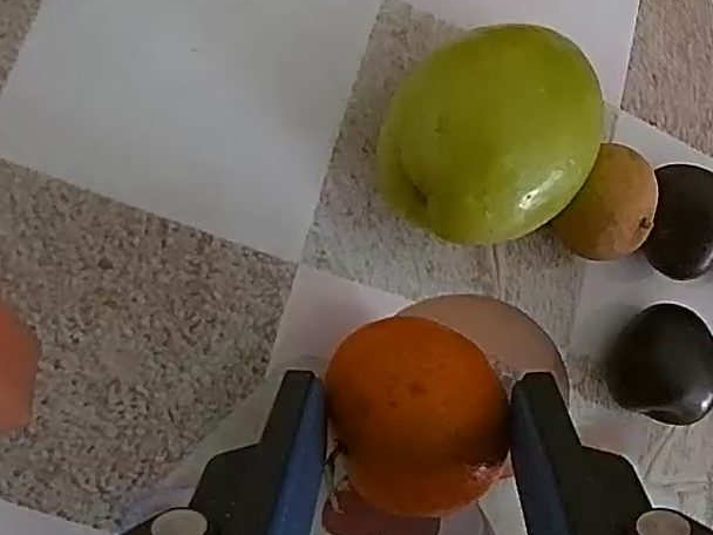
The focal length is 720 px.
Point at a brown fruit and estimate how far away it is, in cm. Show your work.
Position in the image: (605, 219)
Opposite edges: (582, 256), (644, 160)
Size in pixels = √((644 − 582)² + (256 − 160)²) = 114 px
True size ≈ 2.5 cm
Depth = focal length × true size / size in pixels = 720 × 2.5 / 114 = 15.8 cm
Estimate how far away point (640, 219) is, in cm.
14.8
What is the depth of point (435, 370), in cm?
11.8
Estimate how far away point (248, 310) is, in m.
0.137
